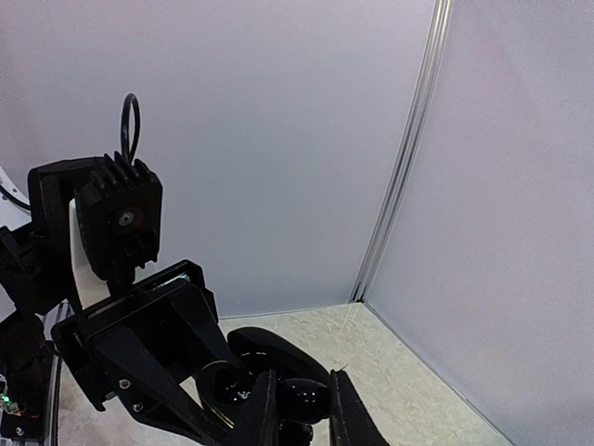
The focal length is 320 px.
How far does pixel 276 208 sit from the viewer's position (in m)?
0.645

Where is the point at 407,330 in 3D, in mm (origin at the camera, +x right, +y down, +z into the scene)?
(268, 265, 711)

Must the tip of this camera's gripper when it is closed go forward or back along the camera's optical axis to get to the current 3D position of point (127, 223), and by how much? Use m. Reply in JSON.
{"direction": "forward", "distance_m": 0.026}

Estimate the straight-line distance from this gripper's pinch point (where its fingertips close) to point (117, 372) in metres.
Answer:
0.093

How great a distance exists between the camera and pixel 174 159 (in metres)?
0.510

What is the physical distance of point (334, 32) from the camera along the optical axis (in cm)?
54.1

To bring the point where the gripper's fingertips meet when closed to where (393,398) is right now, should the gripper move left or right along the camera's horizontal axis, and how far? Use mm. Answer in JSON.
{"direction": "right", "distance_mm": 179}

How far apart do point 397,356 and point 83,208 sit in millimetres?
683

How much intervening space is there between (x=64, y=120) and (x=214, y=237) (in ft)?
1.167

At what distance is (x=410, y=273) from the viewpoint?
72.2 centimetres

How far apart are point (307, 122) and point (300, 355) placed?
0.541 m

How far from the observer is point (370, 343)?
2.181ft

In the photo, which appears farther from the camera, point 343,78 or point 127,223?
point 343,78

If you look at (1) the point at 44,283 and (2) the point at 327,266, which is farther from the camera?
(2) the point at 327,266

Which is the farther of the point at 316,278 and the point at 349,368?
the point at 316,278

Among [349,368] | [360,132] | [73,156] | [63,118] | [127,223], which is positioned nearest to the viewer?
[127,223]

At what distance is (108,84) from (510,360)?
0.857 meters

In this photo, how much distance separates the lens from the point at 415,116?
0.700 meters

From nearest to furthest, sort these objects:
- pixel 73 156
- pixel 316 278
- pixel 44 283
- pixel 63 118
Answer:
pixel 44 283 < pixel 63 118 < pixel 73 156 < pixel 316 278

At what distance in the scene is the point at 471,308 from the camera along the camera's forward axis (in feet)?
1.863

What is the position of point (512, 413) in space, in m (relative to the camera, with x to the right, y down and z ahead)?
(0.418, 0.372, 0.439)

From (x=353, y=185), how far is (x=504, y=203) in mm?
337

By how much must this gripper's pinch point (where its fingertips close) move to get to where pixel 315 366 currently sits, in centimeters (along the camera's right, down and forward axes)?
(0.5, 0.3, 2.1)

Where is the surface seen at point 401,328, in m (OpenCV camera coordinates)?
(0.256, 0.265, 0.728)

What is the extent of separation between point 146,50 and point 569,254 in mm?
772

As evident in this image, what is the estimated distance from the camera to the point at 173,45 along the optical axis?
0.430m

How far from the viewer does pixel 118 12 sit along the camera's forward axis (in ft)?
1.194
